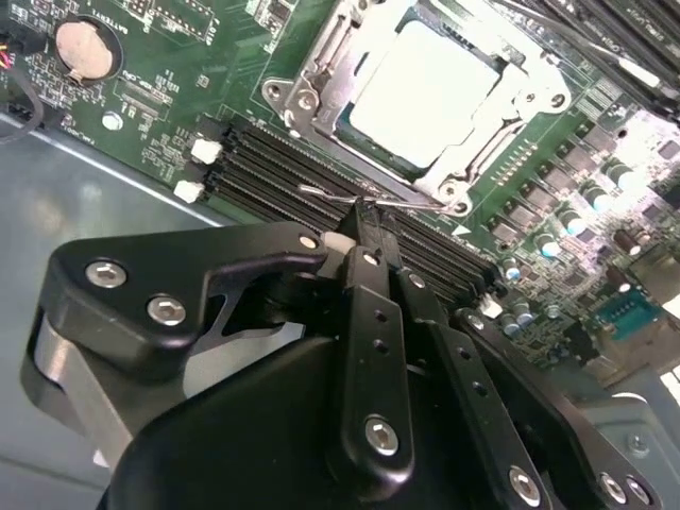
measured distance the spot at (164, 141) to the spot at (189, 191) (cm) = 2.6
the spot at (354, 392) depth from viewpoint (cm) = 6.8
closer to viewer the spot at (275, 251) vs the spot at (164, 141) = spot at (275, 251)
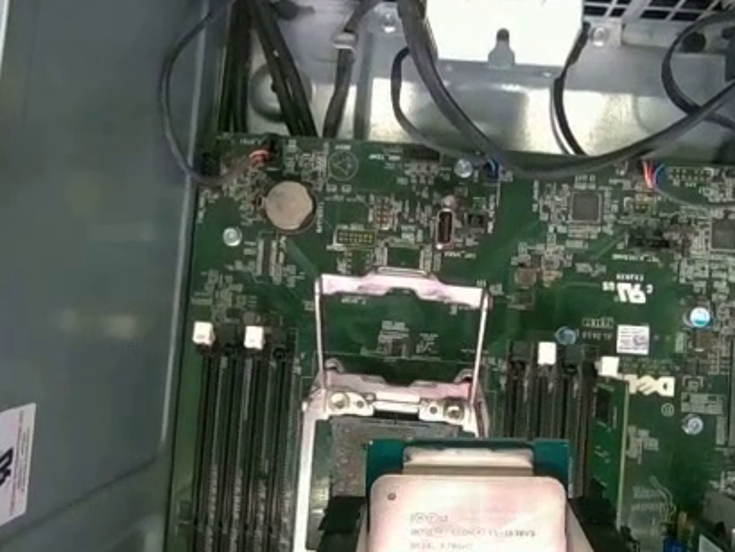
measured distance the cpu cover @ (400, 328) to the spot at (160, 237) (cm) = 10.1
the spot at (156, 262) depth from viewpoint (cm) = 27.5
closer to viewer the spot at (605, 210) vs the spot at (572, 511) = spot at (572, 511)
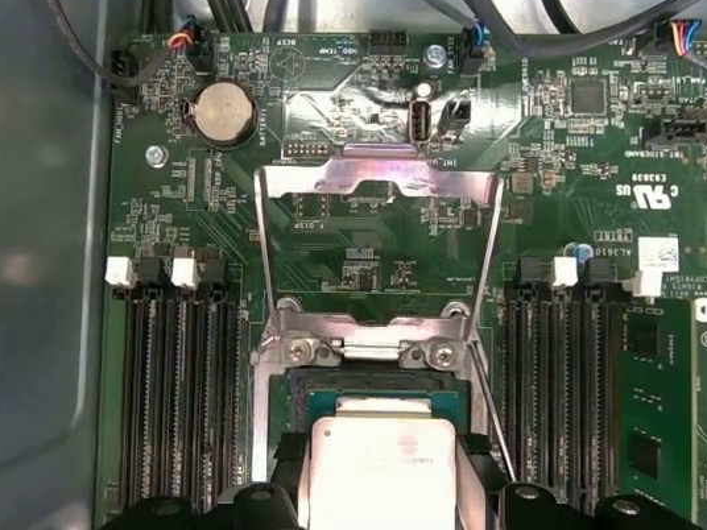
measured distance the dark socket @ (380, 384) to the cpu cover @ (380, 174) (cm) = 6.7
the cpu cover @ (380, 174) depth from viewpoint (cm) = 17.2
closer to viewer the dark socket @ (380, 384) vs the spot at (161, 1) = dark socket @ (380, 384)
